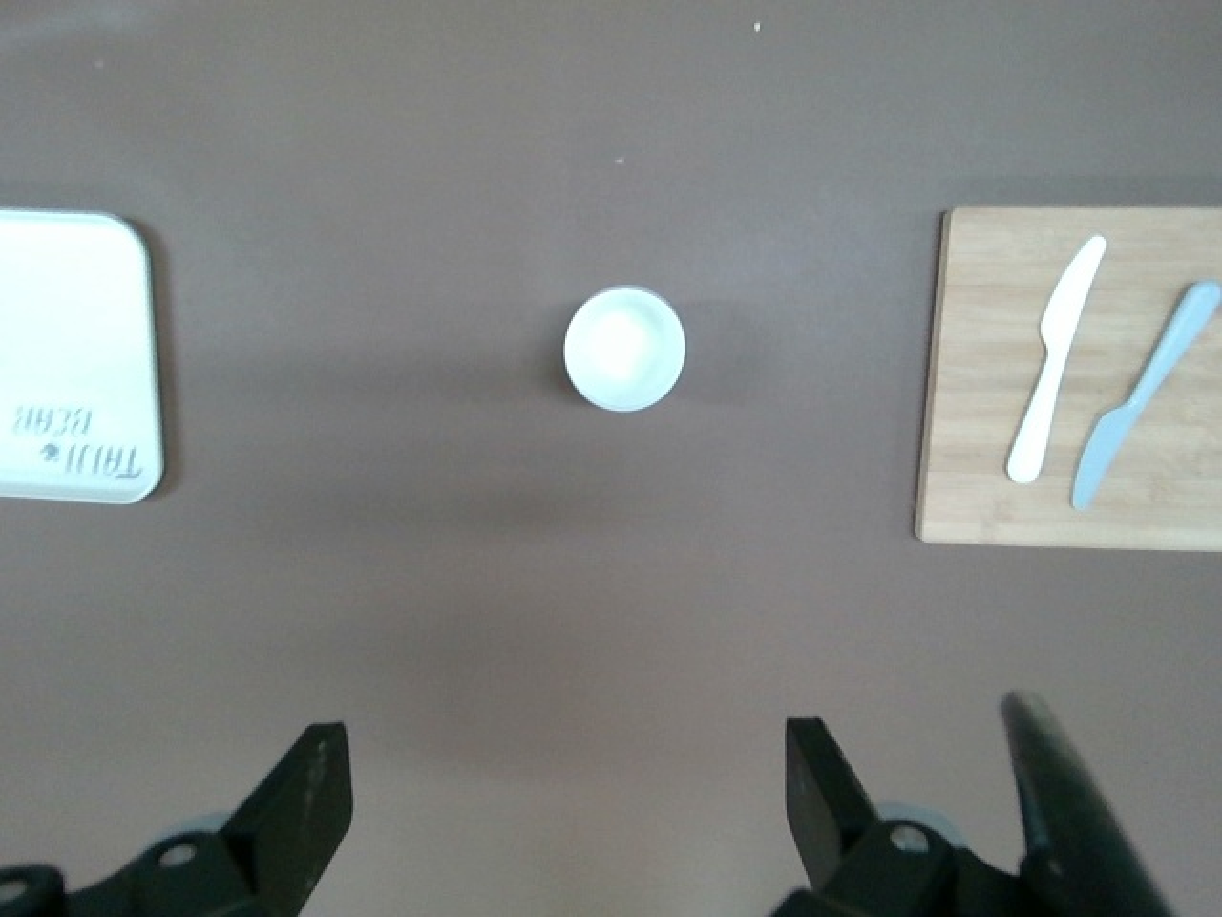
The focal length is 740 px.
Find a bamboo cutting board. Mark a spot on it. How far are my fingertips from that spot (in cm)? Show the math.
Where the fingertips would meet: at (567, 730), depth ≈ 16.4 cm
Bamboo cutting board: at (1007, 256), depth ≈ 50.5 cm
Ahead = object depth - fingertip depth = 50.5 - 16.4 = 34.1 cm
Right of the fingertips ≈ 28.0 cm
Down from the fingertips ≈ -20.1 cm
Total distance = sqrt(ahead^2 + right^2 + down^2) = sqrt(34.1^2 + 28.0^2 + (-20.1)^2) = 48.5 cm
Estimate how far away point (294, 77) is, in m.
0.521
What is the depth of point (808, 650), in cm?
58.2
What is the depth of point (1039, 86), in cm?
49.3
